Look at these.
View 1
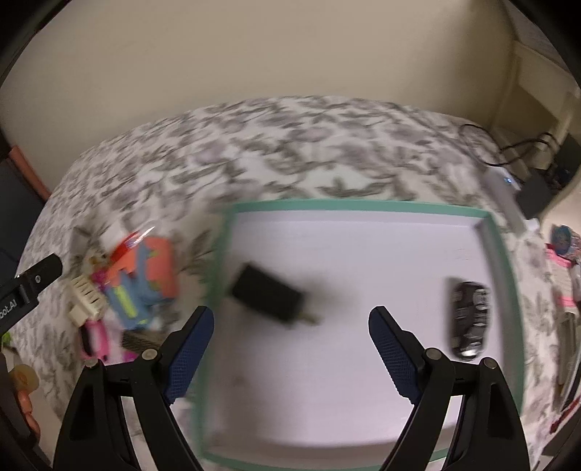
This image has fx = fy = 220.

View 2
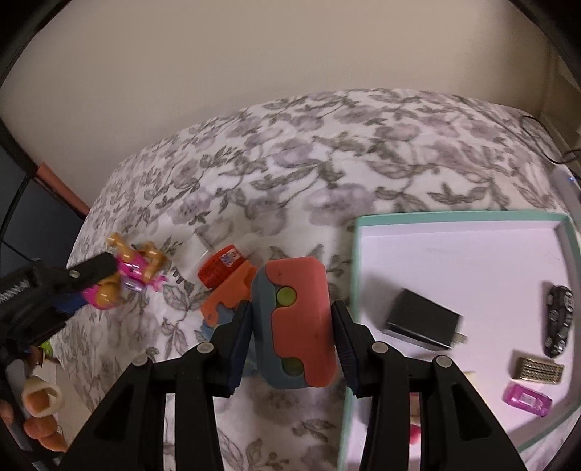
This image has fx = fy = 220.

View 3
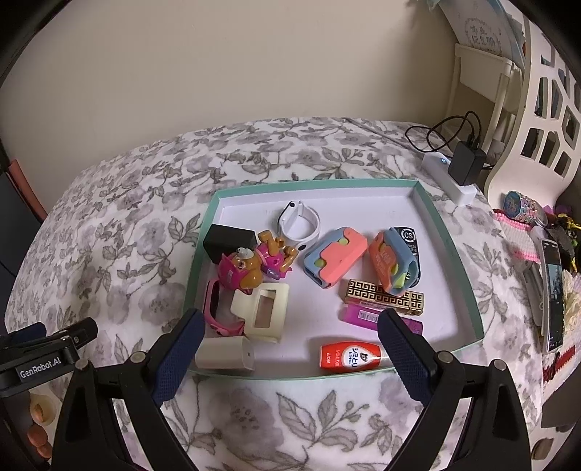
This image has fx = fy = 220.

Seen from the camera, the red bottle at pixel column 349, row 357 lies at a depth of 6.3 inches.
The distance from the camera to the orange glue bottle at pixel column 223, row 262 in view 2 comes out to 8.4 inches.
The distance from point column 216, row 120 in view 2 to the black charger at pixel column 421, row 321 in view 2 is 20.4 inches.
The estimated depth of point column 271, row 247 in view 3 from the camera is 7.9 inches.
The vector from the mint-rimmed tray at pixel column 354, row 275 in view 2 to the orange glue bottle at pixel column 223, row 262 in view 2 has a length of 5.0 inches.
